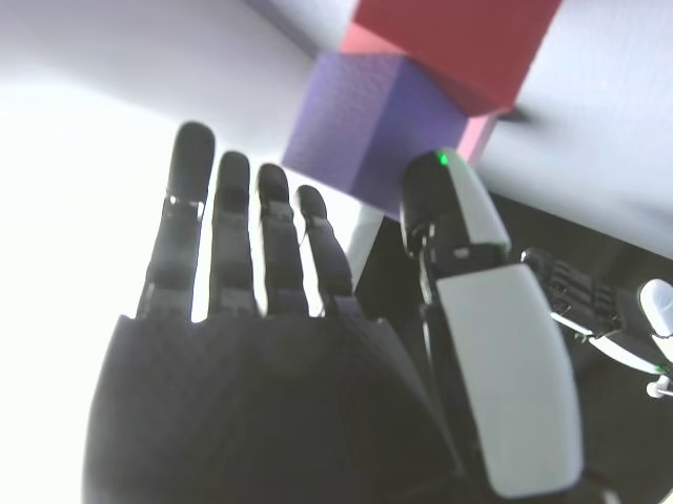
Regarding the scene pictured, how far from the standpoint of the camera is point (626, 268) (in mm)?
613

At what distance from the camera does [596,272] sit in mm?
643

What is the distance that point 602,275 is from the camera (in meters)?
0.637

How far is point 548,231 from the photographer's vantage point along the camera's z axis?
0.698 metres
